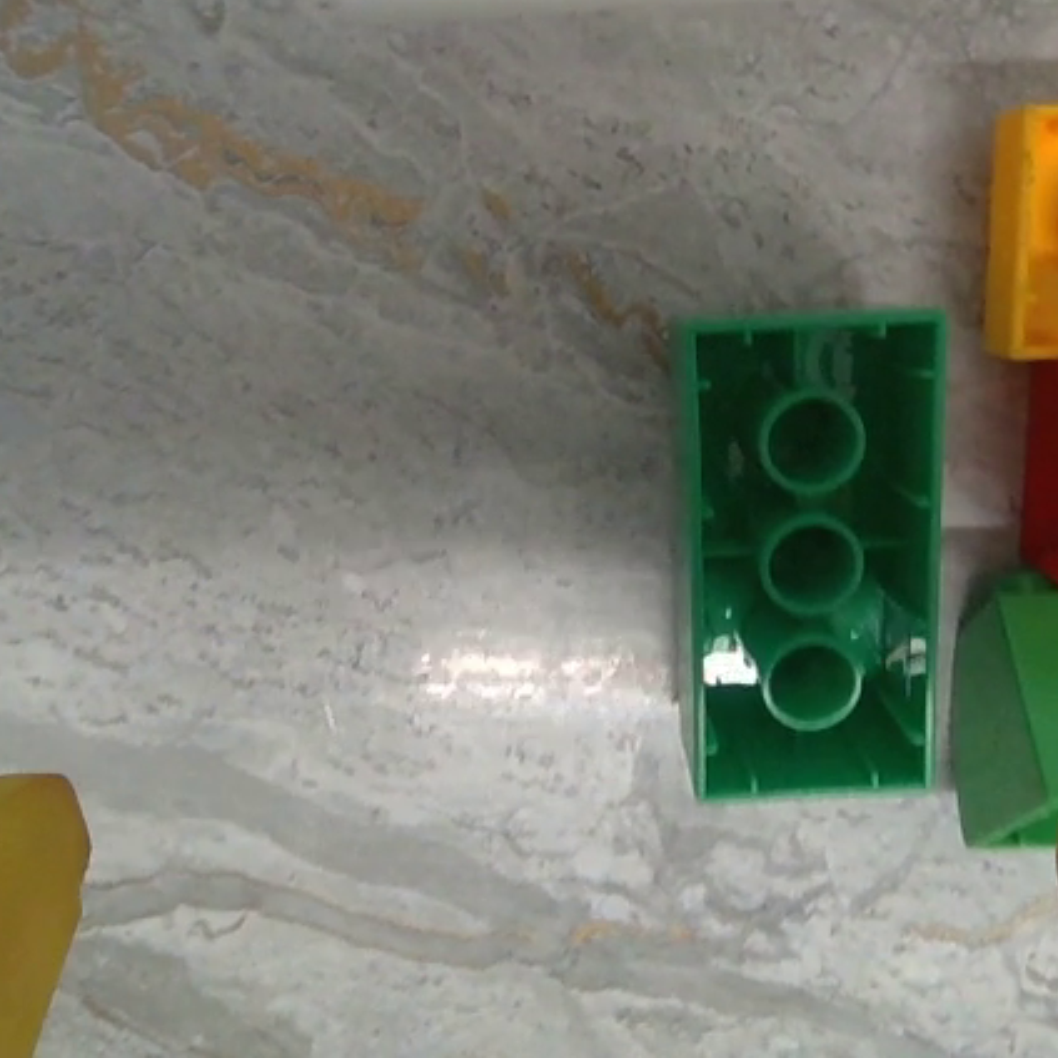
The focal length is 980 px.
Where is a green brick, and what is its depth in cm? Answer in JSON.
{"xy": [809, 415], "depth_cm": 12.6}
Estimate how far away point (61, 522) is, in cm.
14.8
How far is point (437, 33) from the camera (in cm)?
13.2
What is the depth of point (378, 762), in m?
0.155
